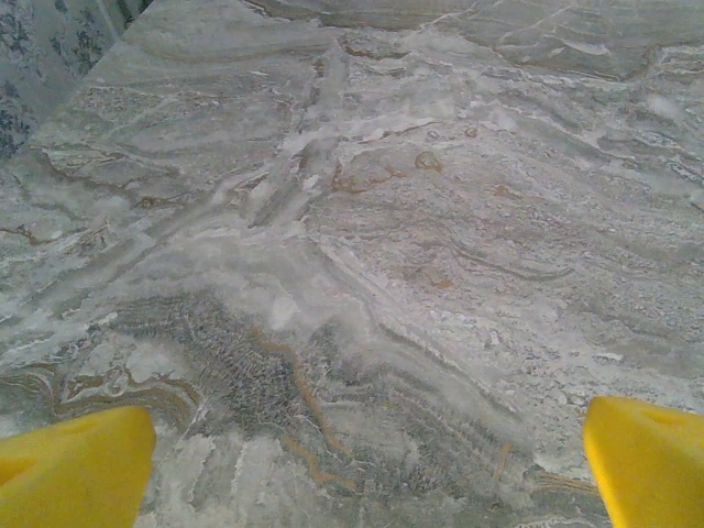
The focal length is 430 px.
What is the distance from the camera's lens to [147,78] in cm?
28.6

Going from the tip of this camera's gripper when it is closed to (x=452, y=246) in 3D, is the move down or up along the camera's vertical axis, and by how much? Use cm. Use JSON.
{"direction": "up", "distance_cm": 4.3}

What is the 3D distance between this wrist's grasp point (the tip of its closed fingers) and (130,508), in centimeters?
5.0

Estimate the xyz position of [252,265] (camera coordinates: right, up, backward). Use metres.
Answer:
(-0.046, 0.000, -0.189)

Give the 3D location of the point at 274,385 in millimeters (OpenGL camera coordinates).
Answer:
(-30, -44, -156)

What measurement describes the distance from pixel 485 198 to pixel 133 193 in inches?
6.97

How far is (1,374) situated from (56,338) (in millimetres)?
22

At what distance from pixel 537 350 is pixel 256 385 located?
104 millimetres

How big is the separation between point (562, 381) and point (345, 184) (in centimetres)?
13.0

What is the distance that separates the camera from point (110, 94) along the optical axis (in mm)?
278

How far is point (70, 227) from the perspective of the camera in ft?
0.686

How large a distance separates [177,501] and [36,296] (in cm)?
11.4

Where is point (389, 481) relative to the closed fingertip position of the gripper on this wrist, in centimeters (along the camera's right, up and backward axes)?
(0.9, -3.4, -4.3)

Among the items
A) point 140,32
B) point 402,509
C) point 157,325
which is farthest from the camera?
point 140,32

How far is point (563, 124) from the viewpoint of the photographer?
23.5 centimetres

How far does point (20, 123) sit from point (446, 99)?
0.302 meters

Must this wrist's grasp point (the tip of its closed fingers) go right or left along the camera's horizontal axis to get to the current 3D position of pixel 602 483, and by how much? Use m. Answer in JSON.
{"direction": "right", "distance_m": 0.048}

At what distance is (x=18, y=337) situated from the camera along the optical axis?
0.174 meters

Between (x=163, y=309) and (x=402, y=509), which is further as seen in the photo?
(x=163, y=309)

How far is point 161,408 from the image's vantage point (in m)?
0.153

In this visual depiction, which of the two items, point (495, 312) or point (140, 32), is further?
point (140, 32)

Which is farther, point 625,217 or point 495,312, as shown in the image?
point 625,217

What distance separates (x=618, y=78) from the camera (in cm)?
25.8

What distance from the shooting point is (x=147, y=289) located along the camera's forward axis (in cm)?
18.4

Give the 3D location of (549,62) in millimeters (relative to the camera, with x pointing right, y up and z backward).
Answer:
(122, 129, -272)

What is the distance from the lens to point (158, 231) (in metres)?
0.204

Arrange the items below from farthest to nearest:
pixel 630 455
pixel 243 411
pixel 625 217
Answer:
pixel 625 217 → pixel 243 411 → pixel 630 455
